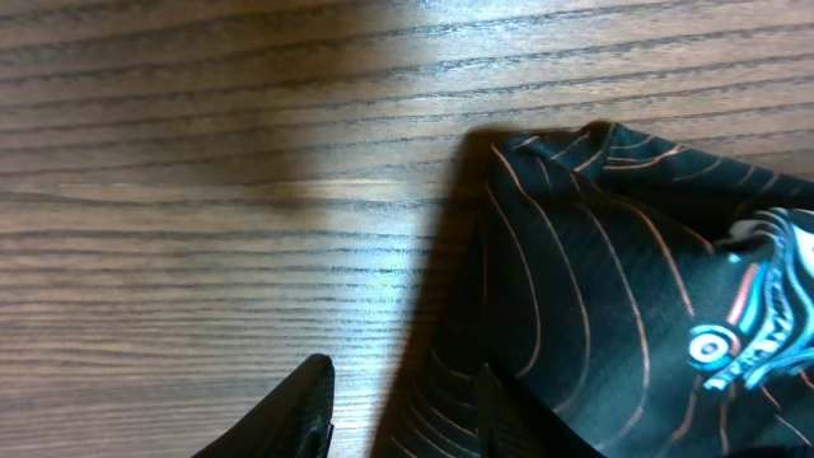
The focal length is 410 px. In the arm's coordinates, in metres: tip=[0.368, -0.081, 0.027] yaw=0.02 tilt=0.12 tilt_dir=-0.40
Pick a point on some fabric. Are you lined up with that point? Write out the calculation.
Fabric: at (634, 299)
Spot straight below the gripper: (393, 282)
Offset right in the picture ≈ 0.048 m
Offset up in the picture ≈ 0.021 m, after correcting for the viewing angle (in raw pixels, the point is below the landing spot)
Picture right, in the arm's axes = (cos(yaw), sin(yaw)) = (cos(0.02), sin(0.02)) = (1.000, 0.020)
Picture up, in the arm's axes = (-sin(yaw), cos(yaw)) = (-0.020, 1.000)
Move = offset right × picture right + offset up × picture up = 0.048 × (1.000, 0.020) + 0.021 × (-0.020, 1.000) = (0.048, 0.022) m
New position = tip + move = (0.368, -0.081) + (0.048, 0.022) = (0.416, -0.059) m
Distance to move = √(0.048² + 0.022²) = 0.053 m
Lined up (within 0.02 m)? 0.053 ≥ 0.02, so no
